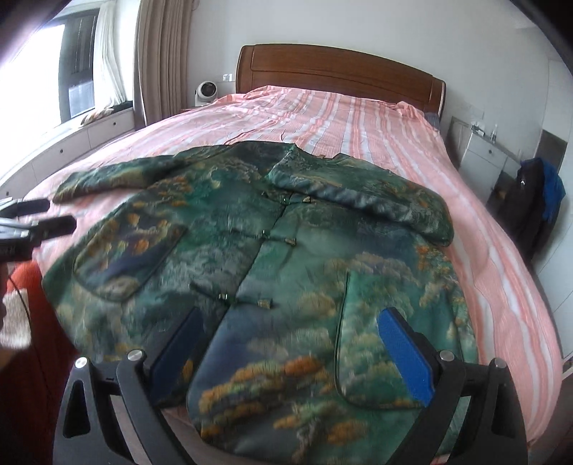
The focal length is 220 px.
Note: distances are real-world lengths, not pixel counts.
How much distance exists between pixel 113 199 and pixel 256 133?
550 mm

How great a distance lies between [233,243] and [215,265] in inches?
1.58

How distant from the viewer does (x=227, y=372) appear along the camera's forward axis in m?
0.144

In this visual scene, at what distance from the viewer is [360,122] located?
46.84 inches

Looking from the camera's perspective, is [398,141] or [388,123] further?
[388,123]

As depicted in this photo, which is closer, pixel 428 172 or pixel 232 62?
pixel 428 172

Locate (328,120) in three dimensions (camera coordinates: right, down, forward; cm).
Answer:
(22.0, -70.3, 108.7)

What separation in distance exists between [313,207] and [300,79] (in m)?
1.797

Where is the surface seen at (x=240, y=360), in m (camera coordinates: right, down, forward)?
(-0.039, 0.091, 0.153)

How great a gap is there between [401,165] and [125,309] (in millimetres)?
818

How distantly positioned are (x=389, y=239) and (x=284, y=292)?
17.1 centimetres

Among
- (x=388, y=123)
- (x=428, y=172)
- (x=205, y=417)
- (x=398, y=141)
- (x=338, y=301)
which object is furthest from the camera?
(x=388, y=123)

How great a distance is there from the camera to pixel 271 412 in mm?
128

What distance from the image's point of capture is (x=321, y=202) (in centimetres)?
33.8

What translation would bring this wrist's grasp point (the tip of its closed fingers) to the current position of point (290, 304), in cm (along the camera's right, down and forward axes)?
(0.0, 1.7, 6.6)

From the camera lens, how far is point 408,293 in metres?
0.208

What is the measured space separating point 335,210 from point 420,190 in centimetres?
19.1

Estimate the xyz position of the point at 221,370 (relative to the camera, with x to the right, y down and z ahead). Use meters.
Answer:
(-0.053, 0.097, 0.144)

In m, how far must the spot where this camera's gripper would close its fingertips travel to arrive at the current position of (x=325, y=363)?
0.074

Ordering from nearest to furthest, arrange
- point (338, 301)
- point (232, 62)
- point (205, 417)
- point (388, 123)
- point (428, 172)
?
point (205, 417) → point (338, 301) → point (428, 172) → point (388, 123) → point (232, 62)

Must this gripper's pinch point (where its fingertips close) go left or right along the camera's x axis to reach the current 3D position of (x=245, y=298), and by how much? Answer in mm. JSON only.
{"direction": "left", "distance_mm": 42}

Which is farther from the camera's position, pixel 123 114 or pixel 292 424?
pixel 123 114

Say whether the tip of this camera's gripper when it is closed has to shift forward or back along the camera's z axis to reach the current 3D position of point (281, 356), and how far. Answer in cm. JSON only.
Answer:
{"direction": "forward", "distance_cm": 3.1}

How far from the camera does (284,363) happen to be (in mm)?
155

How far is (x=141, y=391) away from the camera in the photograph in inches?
1.72

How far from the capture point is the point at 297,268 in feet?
0.744

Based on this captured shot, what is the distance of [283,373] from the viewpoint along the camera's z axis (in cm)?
14.9
